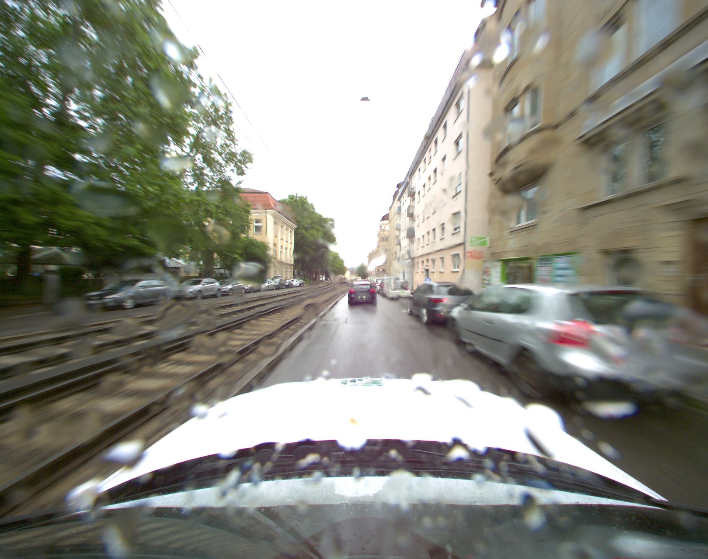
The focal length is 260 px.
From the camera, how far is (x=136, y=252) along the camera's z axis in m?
14.2

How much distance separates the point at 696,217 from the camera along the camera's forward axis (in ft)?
17.7

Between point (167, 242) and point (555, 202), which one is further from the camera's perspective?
point (167, 242)

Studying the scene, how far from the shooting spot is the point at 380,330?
7798 mm

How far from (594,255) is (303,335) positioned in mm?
8385

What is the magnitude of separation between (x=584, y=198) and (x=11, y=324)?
735 inches

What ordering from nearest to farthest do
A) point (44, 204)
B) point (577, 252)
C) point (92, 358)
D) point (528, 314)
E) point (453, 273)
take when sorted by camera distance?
point (528, 314), point (92, 358), point (577, 252), point (44, 204), point (453, 273)

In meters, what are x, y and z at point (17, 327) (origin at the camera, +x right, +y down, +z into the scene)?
(-10.17, 1.47, 7.89)

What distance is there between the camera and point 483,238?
13753 mm

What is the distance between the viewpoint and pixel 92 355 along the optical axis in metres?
5.15

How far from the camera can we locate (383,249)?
78088 mm

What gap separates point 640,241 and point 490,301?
483 cm

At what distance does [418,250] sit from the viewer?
102 ft

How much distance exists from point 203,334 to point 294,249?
67.3 m

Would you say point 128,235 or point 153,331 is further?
point 128,235

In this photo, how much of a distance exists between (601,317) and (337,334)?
5.66m

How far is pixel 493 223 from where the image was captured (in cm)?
1357

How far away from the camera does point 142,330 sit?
7.79 meters

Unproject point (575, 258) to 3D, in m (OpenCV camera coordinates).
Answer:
(6.59, -0.57, 8.08)

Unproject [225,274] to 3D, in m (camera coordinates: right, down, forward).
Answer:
(-22.14, -0.55, 43.82)

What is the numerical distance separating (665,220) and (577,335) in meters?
5.46

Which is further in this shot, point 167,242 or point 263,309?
point 167,242

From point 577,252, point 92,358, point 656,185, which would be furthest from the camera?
point 577,252
